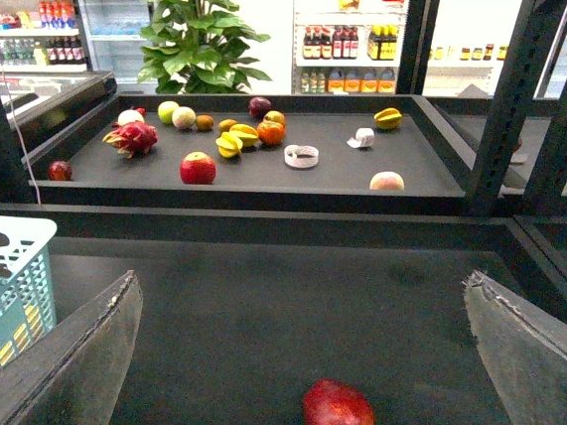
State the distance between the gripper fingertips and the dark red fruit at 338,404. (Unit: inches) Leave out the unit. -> 17.7
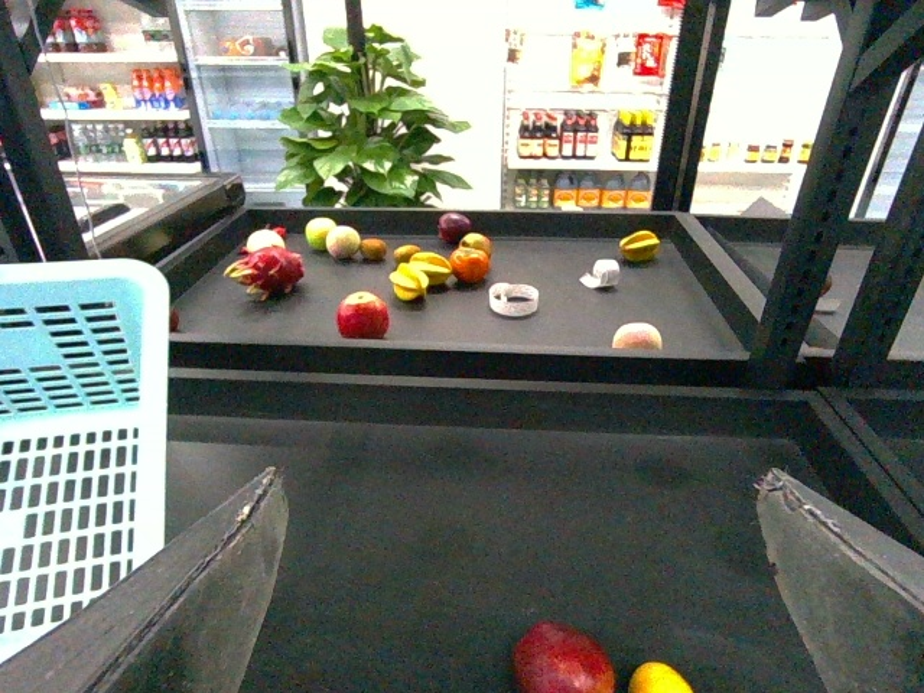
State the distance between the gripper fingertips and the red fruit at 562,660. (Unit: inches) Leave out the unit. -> 17.7
